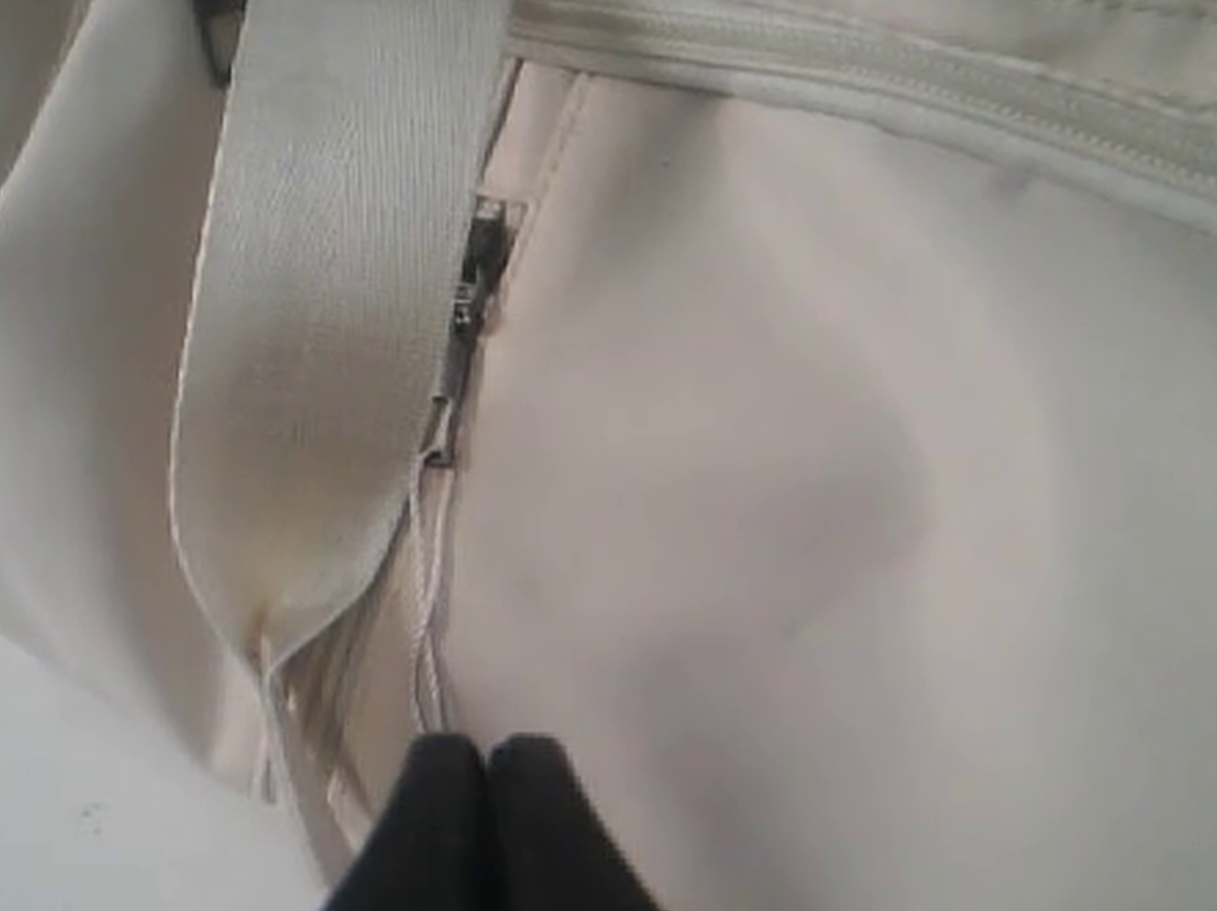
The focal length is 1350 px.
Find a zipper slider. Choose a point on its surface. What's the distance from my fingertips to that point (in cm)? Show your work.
Where the fingertips would meet: pixel (486, 832), depth ≈ 12.0 cm
Zipper slider: pixel (485, 251), depth ≈ 21.0 cm
Ahead = object depth - fingertip depth = 21.0 - 12.0 = 9.0 cm
Right of the fingertips ≈ 0.1 cm
Down from the fingertips ≈ -6.6 cm
Distance = √(ahead² + right² + down²) = √(9.0² + 0.1² + (-6.6)²) = 11.2 cm
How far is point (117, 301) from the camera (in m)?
0.21
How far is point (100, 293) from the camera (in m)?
0.21
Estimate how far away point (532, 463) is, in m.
0.21
